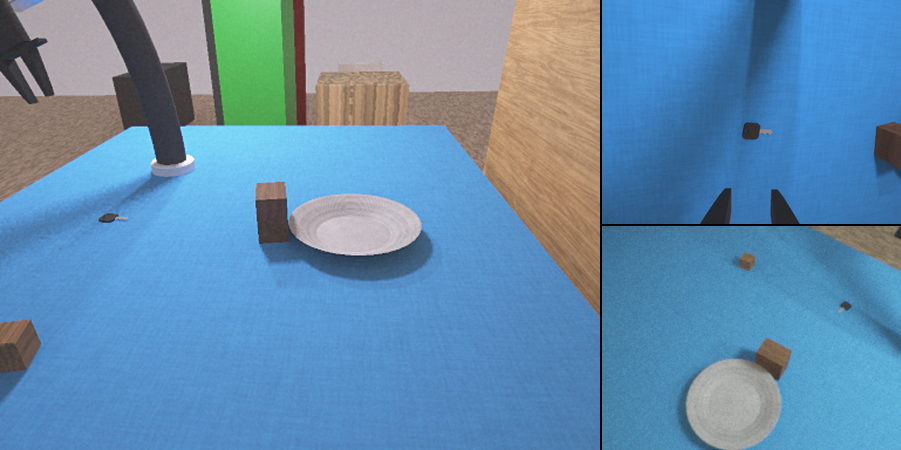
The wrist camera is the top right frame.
Q1. What's the distance to the block at pixel x=888, y=143 from the camera position?
A1. 42.9 cm

Q2. In this picture, how far from the camera is pixel x=659, y=103?
A2. 30.3 cm

Q3. Checking: how far is the key at pixel x=754, y=130 from my camera right now?
A3. 35.8 cm

Q4. i need the depth for pixel x=814, y=124
A4. 39.8 cm

Q5. distance camera pixel x=814, y=6
A5. 34.0 cm

Q6. How far do you reckon the key at pixel x=754, y=130 is from the block at pixel x=888, y=143?
A6. 25.8 cm

Q7. Measure the straight-line distance from pixel x=659, y=103 to pixel x=663, y=103.
A7. 0.5 cm

